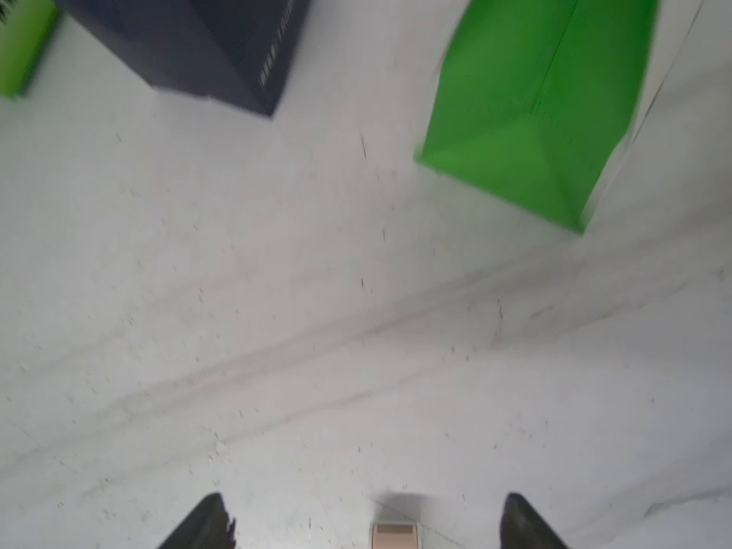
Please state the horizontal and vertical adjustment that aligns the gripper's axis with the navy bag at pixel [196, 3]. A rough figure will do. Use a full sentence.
The lateral and vertical move bringing the gripper in line with the navy bag is 3 inches left and 5 inches up.
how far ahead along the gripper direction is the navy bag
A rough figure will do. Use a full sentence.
For the fingertips to be even with the navy bag, the arm must advance 6 inches.
